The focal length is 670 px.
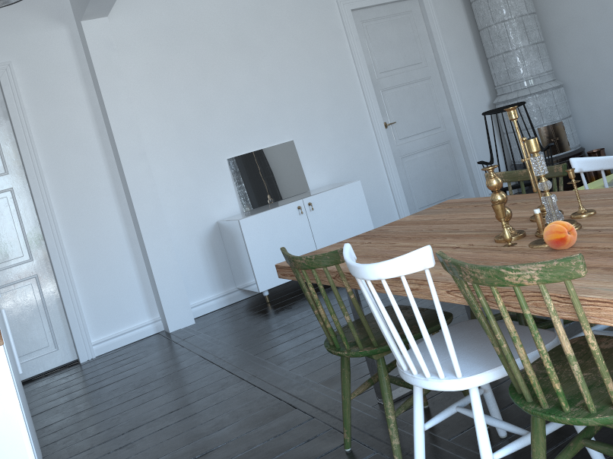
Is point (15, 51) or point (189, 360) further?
point (15, 51)

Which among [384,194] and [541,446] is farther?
[384,194]

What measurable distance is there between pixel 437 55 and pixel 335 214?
7.91 ft

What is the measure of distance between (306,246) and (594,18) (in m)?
3.71

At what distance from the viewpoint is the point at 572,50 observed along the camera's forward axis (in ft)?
22.6

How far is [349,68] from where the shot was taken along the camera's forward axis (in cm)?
658

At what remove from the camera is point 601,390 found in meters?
1.68

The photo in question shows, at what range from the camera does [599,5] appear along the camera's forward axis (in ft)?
21.1

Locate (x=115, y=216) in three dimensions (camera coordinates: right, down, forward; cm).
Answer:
(-159, -10, 557)

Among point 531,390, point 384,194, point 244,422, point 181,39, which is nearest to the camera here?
point 531,390

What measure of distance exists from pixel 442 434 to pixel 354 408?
54 cm

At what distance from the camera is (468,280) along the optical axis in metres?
1.68

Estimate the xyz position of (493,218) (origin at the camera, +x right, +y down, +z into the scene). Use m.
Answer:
(0.73, -0.05, 2.66)

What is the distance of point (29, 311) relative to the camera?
5.32 meters

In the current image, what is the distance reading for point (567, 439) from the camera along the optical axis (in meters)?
2.40

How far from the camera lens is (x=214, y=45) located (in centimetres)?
595

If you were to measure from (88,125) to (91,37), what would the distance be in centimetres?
72

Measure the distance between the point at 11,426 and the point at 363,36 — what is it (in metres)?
5.32

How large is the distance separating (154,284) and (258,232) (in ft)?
3.12

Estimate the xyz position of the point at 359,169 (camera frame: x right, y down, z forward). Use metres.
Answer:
(0.52, -0.59, 6.62)

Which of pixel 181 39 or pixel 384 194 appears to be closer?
pixel 181 39

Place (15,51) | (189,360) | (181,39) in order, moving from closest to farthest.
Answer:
(189,360)
(15,51)
(181,39)

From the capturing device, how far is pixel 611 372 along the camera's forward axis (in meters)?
1.76
